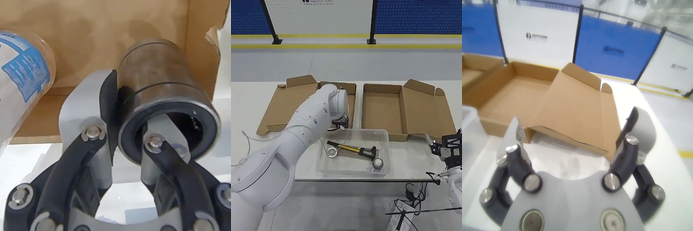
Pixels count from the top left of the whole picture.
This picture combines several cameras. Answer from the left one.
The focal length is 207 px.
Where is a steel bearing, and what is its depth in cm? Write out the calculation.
Location: (159, 76)
Endpoints: (116, 104), (208, 97)
Span in pixels = √((208 − 116)² + (104 − 97)²) = 92 px
Physical span ≈ 5.3 cm
Distance = focal length × physical span / span in pixels = 207 × 5.3 / 92 = 11.9 cm
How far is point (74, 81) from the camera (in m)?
0.204
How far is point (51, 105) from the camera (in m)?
0.187
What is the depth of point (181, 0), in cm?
17.4
